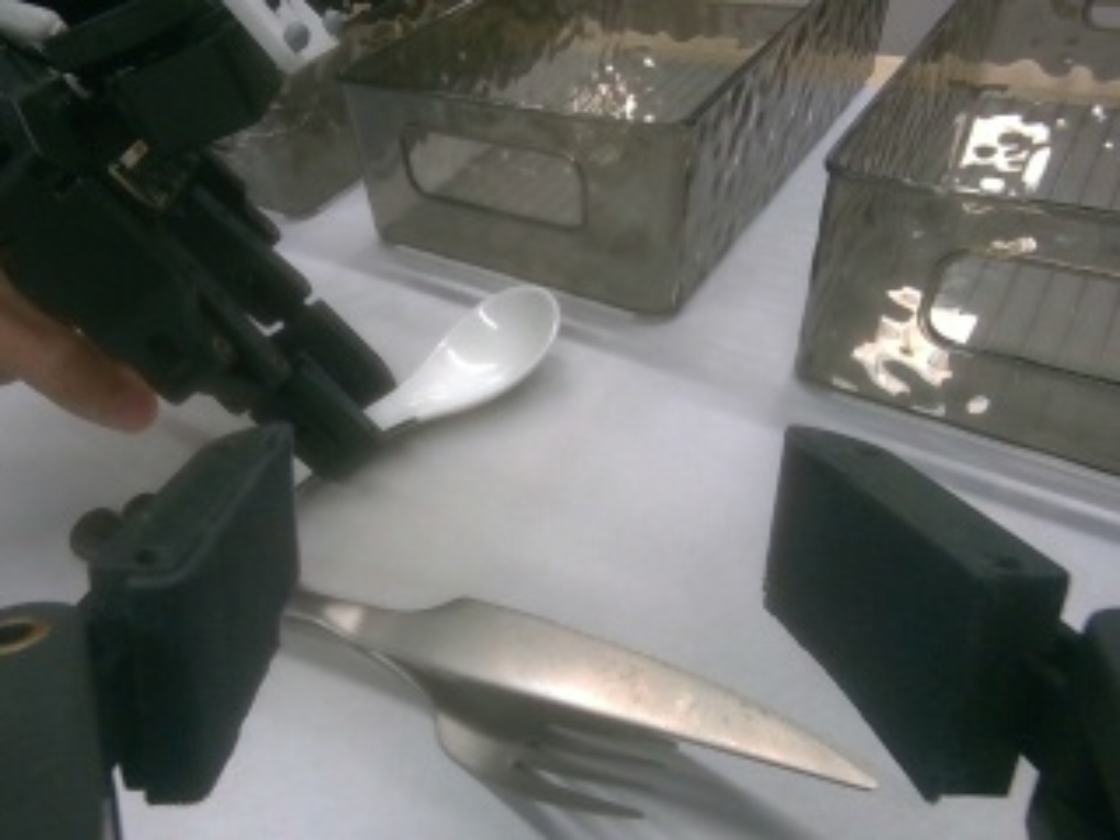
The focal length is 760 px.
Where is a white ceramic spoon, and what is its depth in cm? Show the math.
Location: (477, 351)
Edges: (416, 422), (552, 290)
Apparent span = √((552 - 416)² + (422 - 290)²) = 190 px
Actual span ≈ 6.8 cm
Distance = focal length × actual span / apparent span = 760 × 6.8 / 190 = 27.2 cm
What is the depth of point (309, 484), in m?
0.253
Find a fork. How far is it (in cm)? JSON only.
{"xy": [530, 764], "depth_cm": 17.8}
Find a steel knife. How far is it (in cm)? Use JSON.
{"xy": [600, 684], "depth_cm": 19.0}
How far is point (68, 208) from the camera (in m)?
0.168
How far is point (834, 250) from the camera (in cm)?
21.9
